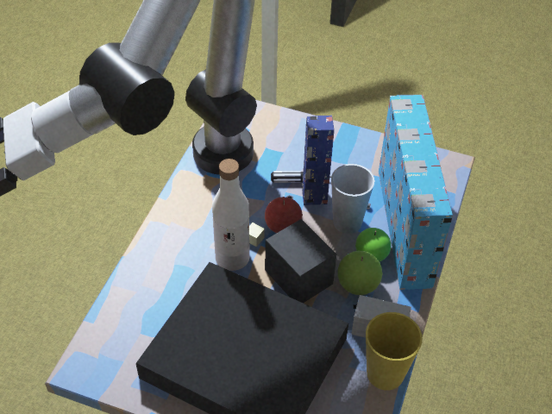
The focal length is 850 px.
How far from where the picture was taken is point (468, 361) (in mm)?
2394

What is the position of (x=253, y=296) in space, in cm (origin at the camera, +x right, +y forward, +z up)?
(-3.7, 136.9, -14.4)

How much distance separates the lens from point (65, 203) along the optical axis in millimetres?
2749

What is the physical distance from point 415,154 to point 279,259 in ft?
0.915

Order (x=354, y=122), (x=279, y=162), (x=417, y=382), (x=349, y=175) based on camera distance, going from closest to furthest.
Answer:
(x=349, y=175) < (x=279, y=162) < (x=417, y=382) < (x=354, y=122)

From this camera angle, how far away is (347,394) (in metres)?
1.310

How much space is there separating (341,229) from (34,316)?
1292 millimetres

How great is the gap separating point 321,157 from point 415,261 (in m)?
0.244

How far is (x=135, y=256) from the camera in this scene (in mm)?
1476

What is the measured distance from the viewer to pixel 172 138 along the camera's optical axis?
2.951 meters

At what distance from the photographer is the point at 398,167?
1419 mm

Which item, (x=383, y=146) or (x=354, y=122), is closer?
(x=383, y=146)

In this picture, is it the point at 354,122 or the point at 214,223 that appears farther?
the point at 354,122

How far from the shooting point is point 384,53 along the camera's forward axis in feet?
10.716

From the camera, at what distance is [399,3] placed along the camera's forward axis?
3.479 metres

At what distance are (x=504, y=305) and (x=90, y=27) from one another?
75.34 inches

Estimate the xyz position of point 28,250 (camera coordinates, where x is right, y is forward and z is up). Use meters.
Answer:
(-0.767, 2.624, -0.135)
